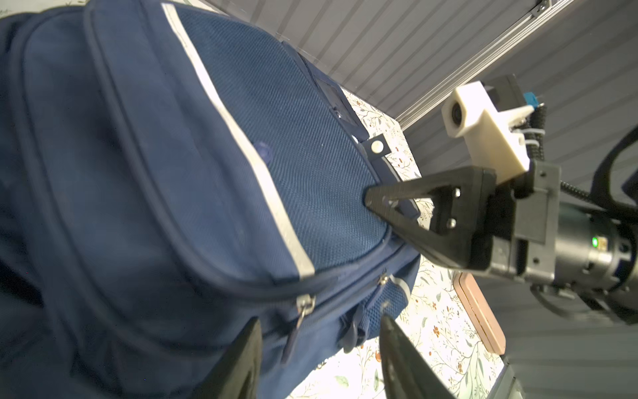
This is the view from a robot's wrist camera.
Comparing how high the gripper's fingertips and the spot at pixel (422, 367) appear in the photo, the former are higher.
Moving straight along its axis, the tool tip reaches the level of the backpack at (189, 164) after 4.6 cm.
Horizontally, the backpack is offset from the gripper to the left.
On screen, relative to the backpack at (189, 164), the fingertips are lower.
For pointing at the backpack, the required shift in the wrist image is up.
